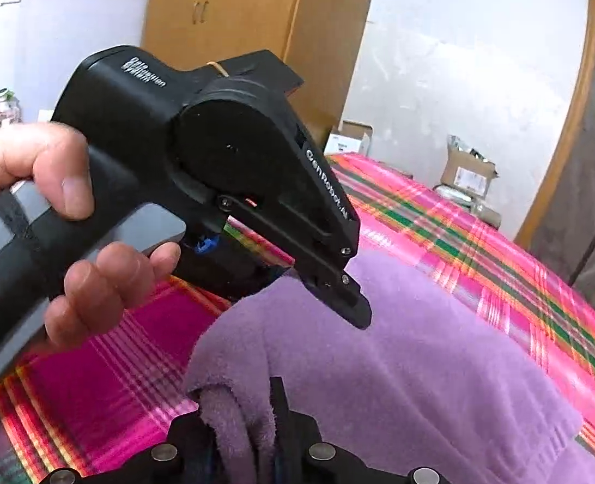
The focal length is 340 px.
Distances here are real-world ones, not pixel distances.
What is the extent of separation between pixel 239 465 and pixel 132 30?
1.749m

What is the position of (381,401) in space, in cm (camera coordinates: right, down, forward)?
(4.5, 7.9, 15.4)

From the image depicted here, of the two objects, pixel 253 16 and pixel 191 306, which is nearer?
pixel 191 306

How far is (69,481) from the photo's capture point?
4.8 centimetres

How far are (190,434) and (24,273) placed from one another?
0.225 ft

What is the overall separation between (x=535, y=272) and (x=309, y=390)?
53.7 centimetres

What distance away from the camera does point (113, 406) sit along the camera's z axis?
13.2 cm

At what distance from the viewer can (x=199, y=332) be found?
7.48 inches

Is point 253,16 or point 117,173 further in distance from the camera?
point 253,16

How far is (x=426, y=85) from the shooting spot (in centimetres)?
125.3

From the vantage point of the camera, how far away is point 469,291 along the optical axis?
33.8cm

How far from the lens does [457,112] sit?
1.220 metres

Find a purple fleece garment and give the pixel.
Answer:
(438, 360)

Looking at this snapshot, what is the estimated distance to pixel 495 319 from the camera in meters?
0.305

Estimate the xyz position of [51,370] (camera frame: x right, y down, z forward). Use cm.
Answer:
(-13.1, 6.5, 13.6)

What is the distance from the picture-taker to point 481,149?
3.974 ft

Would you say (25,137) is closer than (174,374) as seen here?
Yes

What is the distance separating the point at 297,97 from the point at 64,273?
1222 millimetres
